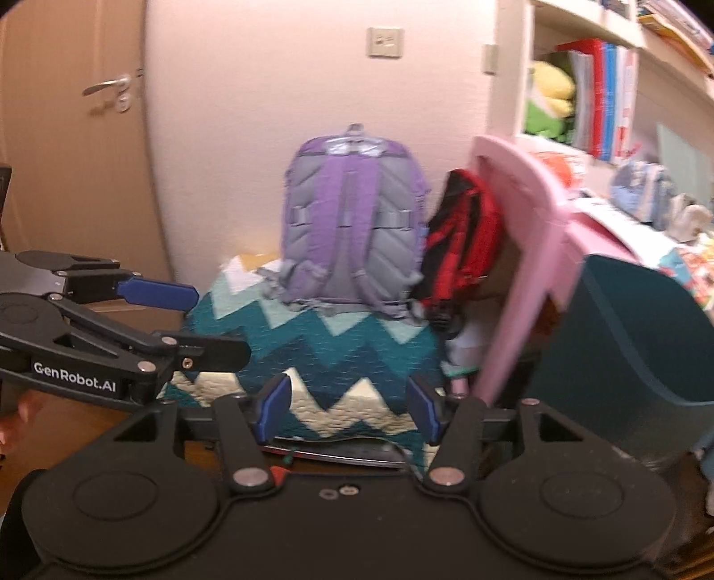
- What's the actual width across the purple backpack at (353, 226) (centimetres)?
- 34.6 centimeters
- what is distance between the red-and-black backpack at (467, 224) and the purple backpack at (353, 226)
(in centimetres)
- 25.2 centimeters
